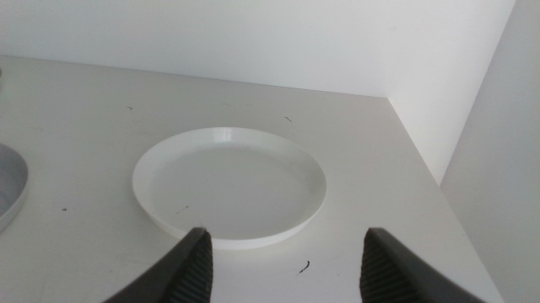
**How deep is the grey bowl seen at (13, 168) relative to the fingertips, in the gripper's pointing direction (centimeters)? Answer in JSON.**
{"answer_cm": 23.9}

**How much lateral travel brings the tool tip in line with the grey bowl (centimeters)? Answer in JSON. Positive means right.**
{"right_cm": -25.5}

